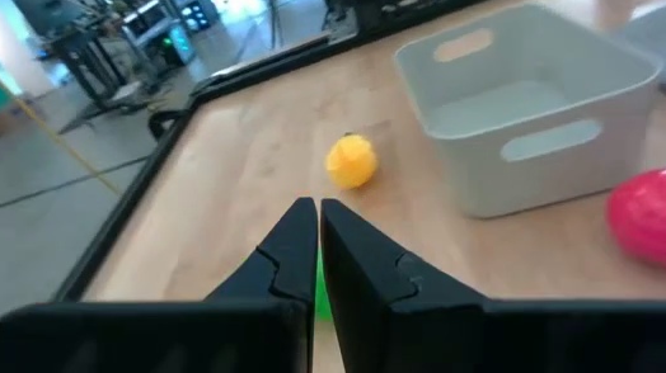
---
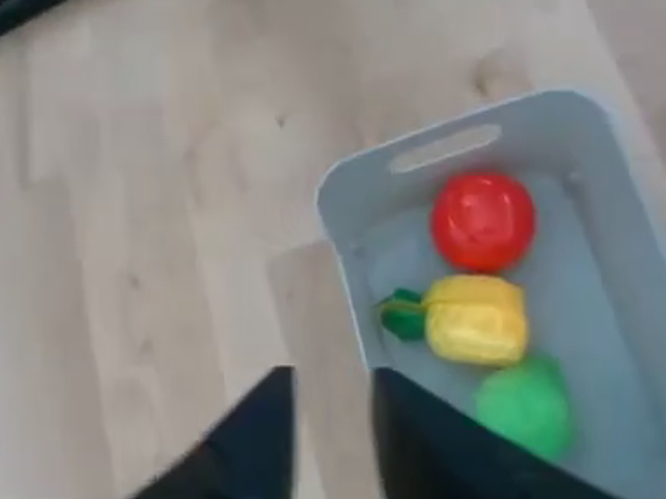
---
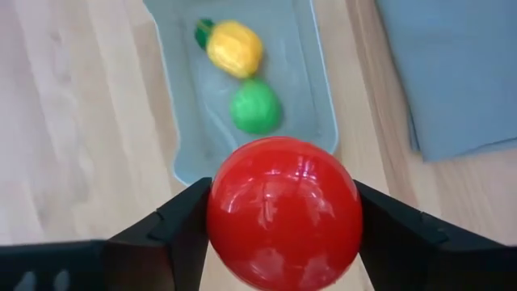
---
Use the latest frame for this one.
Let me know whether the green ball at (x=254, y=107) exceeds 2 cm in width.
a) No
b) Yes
b
